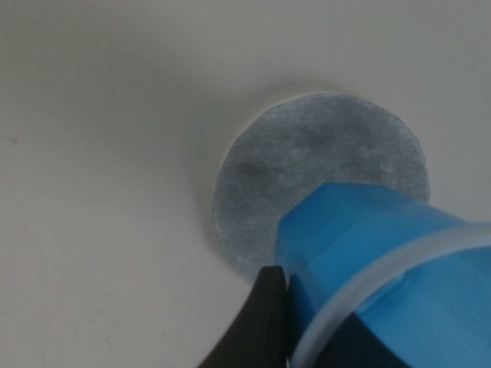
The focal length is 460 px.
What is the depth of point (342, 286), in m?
0.103
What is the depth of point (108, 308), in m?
0.193
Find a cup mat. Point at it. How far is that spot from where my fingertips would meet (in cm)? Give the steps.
Where the fingertips would meet: pixel (296, 304), depth ≈ 11.9 cm
Cup mat: pixel (301, 153), depth ≈ 18.0 cm
Ahead = object depth − fingertip depth = 18.0 − 11.9 = 6.1 cm
Right of the fingertips ≈ 0.4 cm
Down from the fingertips ≈ -4.3 cm
Distance = √(ahead² + right² + down²) = √(6.1² + 0.4² + (-4.3)²) = 7.5 cm
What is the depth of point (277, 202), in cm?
18.2
